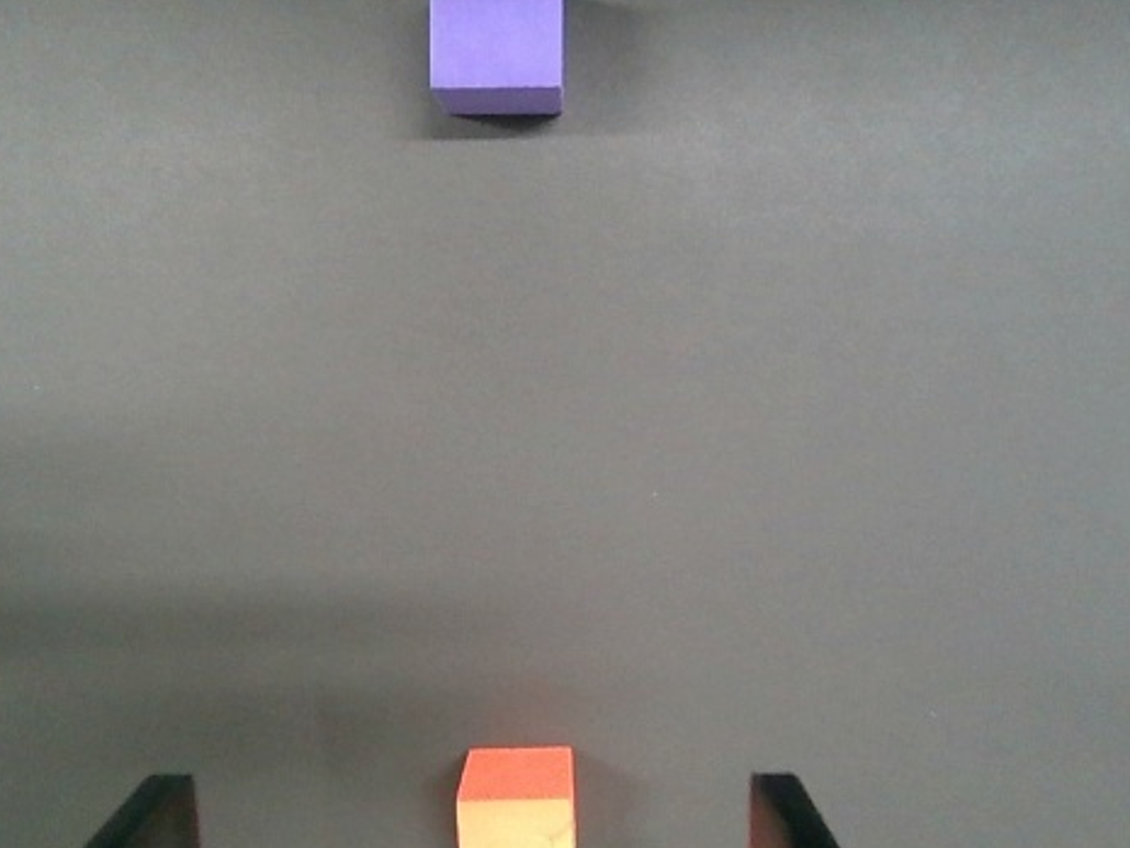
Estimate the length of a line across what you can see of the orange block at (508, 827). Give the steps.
Actual span ≈ 6.3 cm
Edges: (458, 827), (574, 827)
Apparent span = 574 - 458 = 116 px
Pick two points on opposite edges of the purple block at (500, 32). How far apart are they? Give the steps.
Actual span ≈ 6.1 cm
Edges: (431, 32), (562, 32)
Apparent span = 562 - 431 = 131 px
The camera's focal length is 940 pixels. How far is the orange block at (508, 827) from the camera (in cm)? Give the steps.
Depth = focal length * actual span / apparent span = 940 * 6.3 / 116 = 51.1 cm
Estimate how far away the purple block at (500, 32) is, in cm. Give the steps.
Depth = focal length * actual span / apparent span = 940 * 6.1 / 131 = 43.8 cm
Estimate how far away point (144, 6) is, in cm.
49.7
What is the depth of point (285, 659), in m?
0.552
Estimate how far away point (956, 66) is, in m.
0.478
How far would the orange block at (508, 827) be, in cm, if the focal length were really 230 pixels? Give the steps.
Depth = focal length * actual span / apparent span = 230 * 6.3 / 116 = 12.5 cm
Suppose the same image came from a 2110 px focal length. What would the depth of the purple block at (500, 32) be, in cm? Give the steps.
Depth = focal length * actual span / apparent span = 2110 * 6.1 / 131 = 98.3 cm
